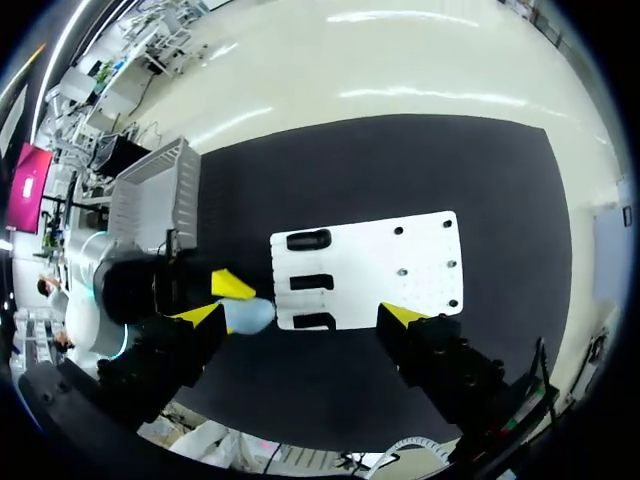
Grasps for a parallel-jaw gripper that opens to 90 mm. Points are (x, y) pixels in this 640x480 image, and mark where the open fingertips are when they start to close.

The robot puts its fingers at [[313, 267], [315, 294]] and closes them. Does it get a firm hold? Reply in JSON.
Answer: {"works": true}

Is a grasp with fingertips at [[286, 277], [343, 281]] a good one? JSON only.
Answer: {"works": true}

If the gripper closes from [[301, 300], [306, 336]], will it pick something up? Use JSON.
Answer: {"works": true}

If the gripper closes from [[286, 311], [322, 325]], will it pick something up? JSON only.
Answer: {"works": false, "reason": "finger_hits_object"}

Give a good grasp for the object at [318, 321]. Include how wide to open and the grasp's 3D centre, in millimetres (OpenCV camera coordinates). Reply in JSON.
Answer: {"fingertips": [[315, 306], [317, 330]], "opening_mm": 39, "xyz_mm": [13, 127, 298]}

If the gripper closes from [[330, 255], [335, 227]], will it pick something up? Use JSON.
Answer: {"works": true}

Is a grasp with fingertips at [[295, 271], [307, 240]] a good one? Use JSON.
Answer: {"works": false, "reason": "finger_hits_object"}

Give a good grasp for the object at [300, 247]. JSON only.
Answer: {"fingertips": [[311, 225], [313, 257]]}

